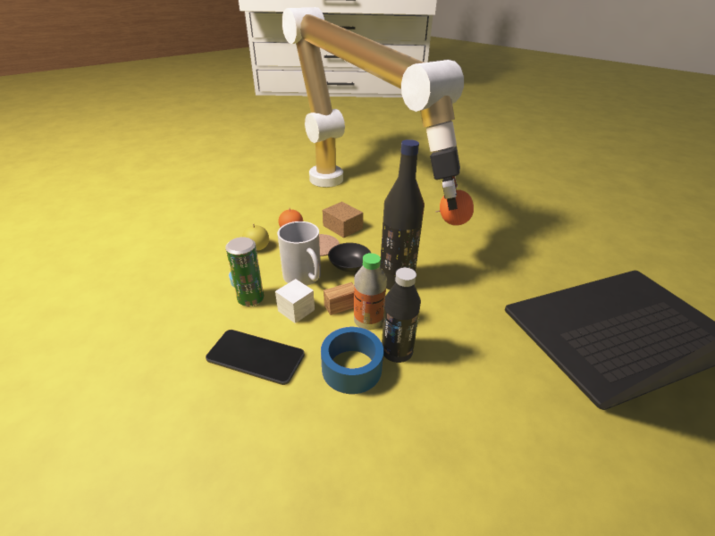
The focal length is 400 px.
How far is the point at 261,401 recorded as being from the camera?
0.611 meters

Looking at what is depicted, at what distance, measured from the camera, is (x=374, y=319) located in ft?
2.368

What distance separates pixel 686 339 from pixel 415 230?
527 mm

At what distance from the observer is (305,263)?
79.9 centimetres

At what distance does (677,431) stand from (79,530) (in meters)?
0.811

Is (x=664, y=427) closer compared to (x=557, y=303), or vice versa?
(x=664, y=427)

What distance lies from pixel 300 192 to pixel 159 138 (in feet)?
2.399

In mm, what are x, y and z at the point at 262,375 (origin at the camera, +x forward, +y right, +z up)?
(640, -154, -174)

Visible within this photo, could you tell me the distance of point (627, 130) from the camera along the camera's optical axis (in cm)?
169.5

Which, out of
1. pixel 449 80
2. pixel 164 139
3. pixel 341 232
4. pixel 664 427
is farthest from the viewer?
pixel 164 139

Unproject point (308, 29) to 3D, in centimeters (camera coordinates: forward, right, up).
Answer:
(99.1, -12.2, 60.0)

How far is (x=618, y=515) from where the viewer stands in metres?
0.491

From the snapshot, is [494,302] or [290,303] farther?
[494,302]

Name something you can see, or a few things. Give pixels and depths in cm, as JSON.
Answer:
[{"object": "laptop", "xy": [618, 336], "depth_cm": 71.7}, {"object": "box", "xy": [342, 219], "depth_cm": 96.2}, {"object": "block", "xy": [339, 298], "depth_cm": 74.8}]

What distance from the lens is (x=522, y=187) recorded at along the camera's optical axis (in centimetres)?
123.5

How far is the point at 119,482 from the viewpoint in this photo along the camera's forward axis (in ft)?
1.680

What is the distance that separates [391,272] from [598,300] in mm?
421

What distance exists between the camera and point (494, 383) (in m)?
0.645
